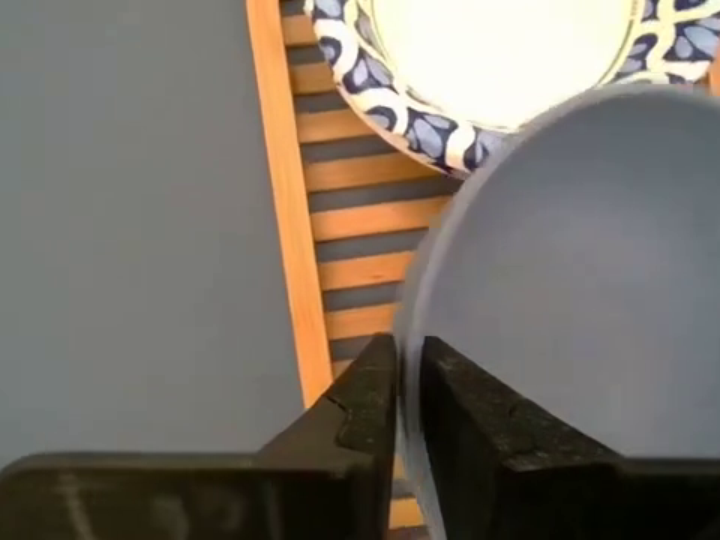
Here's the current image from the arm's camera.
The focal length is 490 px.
the light blue bowl at 627,285 z distance from camera (centimetres): 14.0
farther item, pixel 143,450 vs pixel 372,381: pixel 143,450
pixel 483,306 depth (centimetres): 12.9
camera-to-pixel 320,120 distance (centimetres): 26.8
